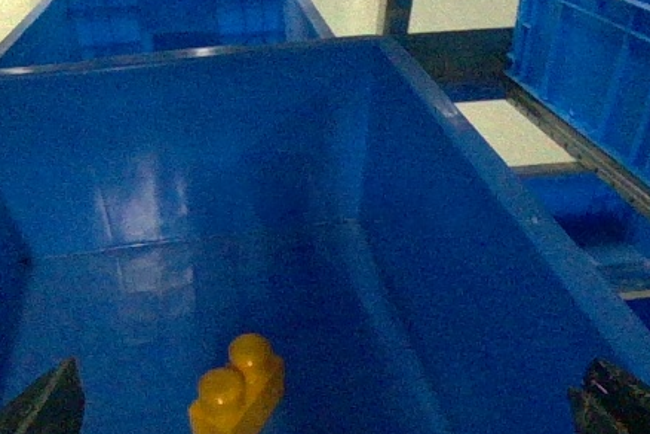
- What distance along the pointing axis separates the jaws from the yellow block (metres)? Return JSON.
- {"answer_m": 0.183}
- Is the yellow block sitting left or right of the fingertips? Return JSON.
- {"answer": "left"}
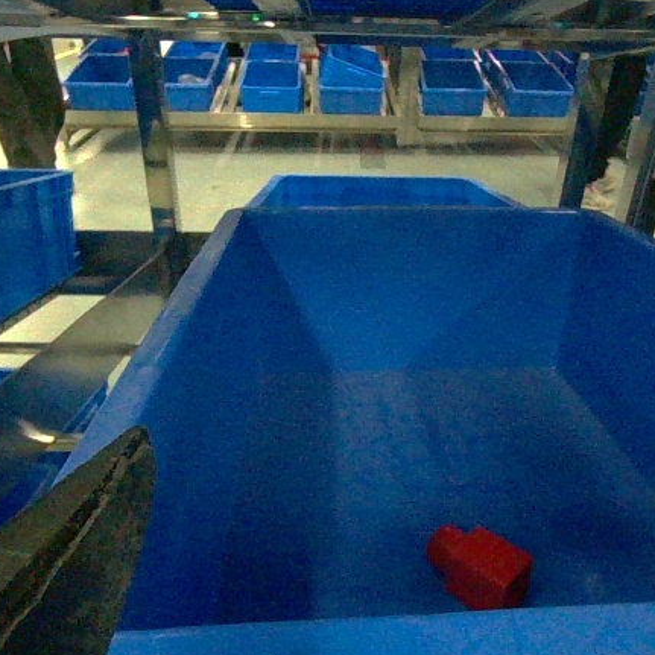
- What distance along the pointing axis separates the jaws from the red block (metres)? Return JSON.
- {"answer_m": 0.144}
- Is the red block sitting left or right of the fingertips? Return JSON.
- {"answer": "right"}
